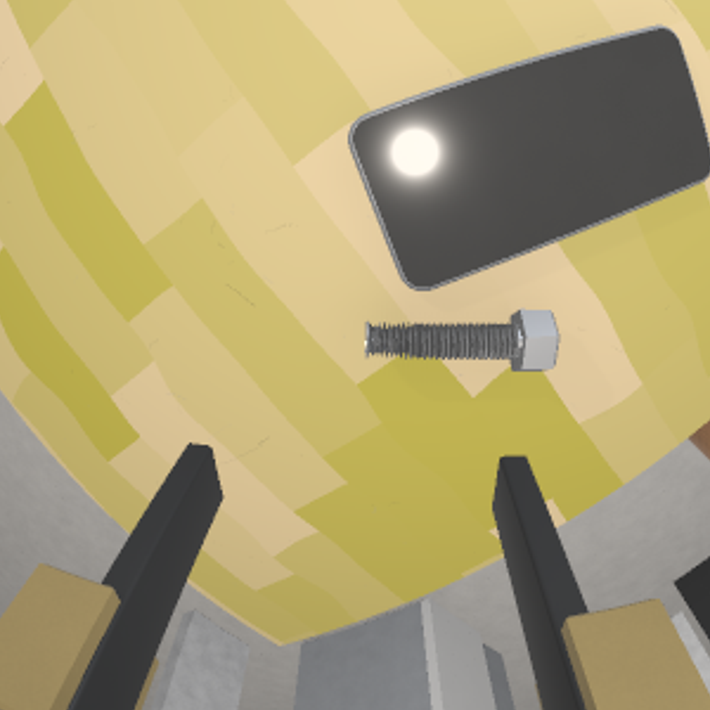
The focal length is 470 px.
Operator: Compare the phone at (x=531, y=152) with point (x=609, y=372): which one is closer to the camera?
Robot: The phone at (x=531, y=152).
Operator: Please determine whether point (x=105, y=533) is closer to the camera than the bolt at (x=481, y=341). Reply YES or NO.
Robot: NO.
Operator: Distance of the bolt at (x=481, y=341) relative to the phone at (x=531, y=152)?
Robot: Approx. 0.079 metres.
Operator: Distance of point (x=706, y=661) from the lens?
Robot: Approx. 1.137 metres.
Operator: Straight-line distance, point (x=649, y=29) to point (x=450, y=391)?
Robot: Approx. 0.188 metres.
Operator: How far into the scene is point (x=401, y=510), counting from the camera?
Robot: Approx. 0.246 metres.
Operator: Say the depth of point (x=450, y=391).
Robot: Approx. 0.214 metres.
